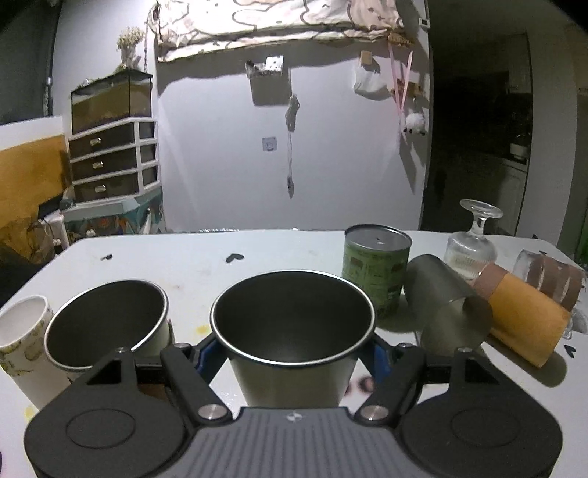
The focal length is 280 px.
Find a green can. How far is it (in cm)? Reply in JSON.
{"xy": [375, 268], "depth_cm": 25.6}
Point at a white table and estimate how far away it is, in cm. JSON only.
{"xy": [205, 253], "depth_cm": 41.8}
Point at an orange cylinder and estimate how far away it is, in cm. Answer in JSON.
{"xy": [522, 316], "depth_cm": 19.1}
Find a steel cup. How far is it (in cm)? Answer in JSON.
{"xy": [294, 331], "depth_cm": 17.5}
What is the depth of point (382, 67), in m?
0.788
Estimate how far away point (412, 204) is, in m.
1.067
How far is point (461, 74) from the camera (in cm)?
180.1
